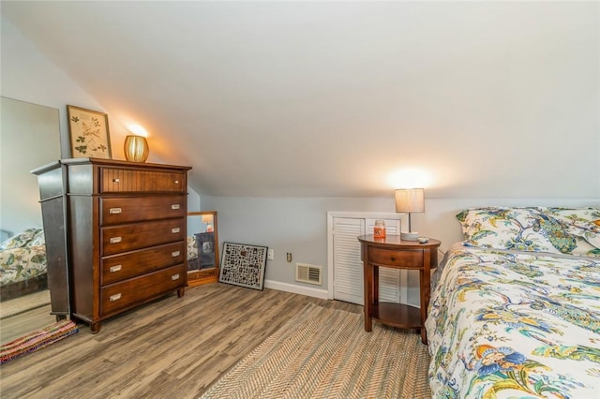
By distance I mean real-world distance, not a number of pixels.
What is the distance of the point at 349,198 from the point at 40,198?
254 centimetres

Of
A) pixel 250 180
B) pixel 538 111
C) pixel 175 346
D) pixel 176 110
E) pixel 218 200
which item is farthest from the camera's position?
pixel 218 200

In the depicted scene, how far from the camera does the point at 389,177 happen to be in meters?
2.21

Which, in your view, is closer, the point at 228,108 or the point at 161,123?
the point at 228,108

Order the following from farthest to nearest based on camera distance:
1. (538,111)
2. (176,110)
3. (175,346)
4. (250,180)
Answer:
(250,180) → (176,110) → (175,346) → (538,111)

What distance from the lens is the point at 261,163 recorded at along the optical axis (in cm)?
253

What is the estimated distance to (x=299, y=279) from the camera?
9.32ft

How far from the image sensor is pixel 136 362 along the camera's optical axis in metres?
1.67

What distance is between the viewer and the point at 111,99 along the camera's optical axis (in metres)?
2.45

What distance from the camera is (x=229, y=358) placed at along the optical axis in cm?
173

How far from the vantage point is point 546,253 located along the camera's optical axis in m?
1.62

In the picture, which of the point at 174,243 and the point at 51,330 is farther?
the point at 174,243

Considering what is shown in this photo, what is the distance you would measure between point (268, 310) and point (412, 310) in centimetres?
123

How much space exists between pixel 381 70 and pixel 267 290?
2.38m

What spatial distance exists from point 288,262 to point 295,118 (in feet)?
5.26

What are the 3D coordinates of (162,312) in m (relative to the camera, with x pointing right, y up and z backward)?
(-1.20, -0.99, -2.35)

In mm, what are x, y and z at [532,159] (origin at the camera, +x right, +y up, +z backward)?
(1518, 260, -1743)

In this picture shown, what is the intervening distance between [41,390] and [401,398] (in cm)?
192

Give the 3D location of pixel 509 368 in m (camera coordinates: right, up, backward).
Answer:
(0.51, -0.41, -0.65)

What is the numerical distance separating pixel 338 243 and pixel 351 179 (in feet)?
2.19

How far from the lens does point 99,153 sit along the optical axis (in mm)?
2521

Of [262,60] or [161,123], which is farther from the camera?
[161,123]

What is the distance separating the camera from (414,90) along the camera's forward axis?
155 cm
